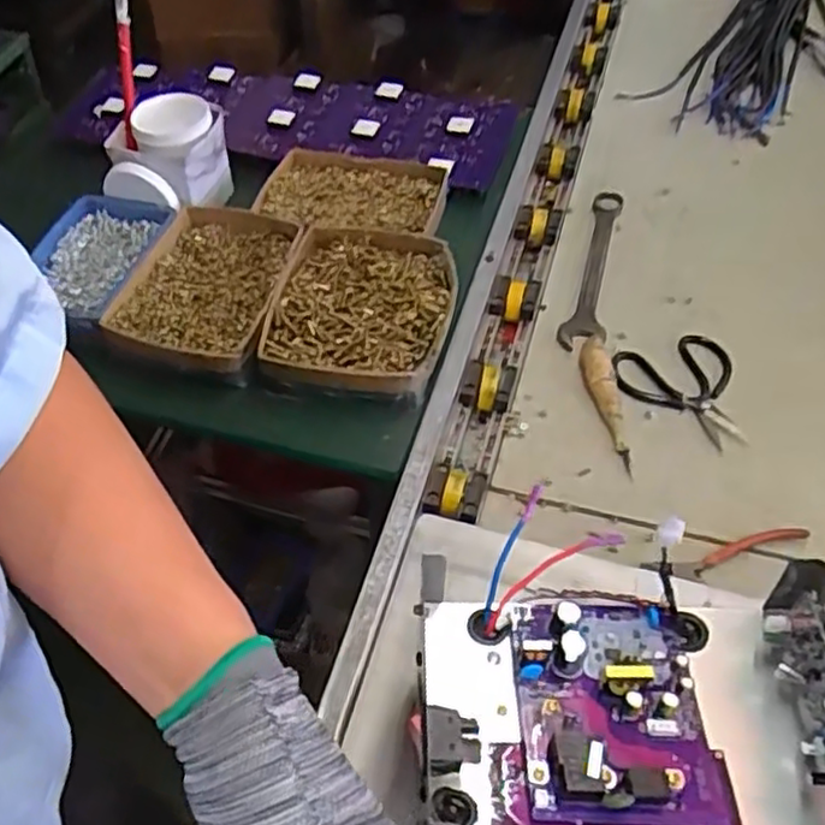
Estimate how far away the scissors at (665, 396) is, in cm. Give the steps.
Edges: (613, 371), (733, 371)
Physical size parallel to the image plane ≈ 13.4 cm
Size in the image = 733 − 613 = 120 px
Focal length ≈ 780 px
Depth = focal length × physical size / size in the image = 780 × 13.4 / 120 = 87.1 cm
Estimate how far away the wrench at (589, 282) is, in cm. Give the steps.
Edges: (614, 193), (570, 352)
Physical size parallel to the image plane ≈ 20.9 cm
Size in the image = √((614 − 570)² + (352 − 193)²) = 165 px
Depth = focal length × physical size / size in the image = 780 × 20.9 / 165 = 98.8 cm
